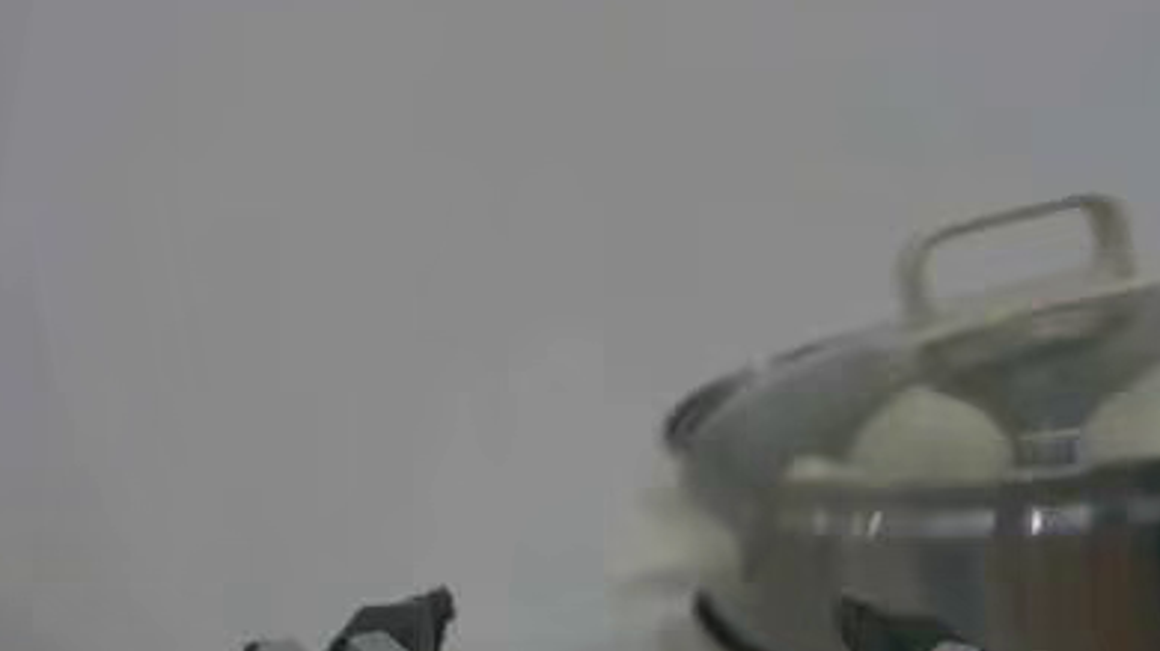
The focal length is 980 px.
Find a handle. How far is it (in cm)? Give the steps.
Location: (1096, 206)
Edge pixels: (895, 282), (1128, 236)
Span in pixels = sqrt((1128 - 895)**2 + (282 - 236)**2) = 237 px
Physical span ~ 17.9 cm
Depth = focal length * physical span / span in pixels = 980 * 17.9 / 237 = 74.0 cm
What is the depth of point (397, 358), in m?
0.665
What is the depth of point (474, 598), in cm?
69.1
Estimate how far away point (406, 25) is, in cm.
64.2
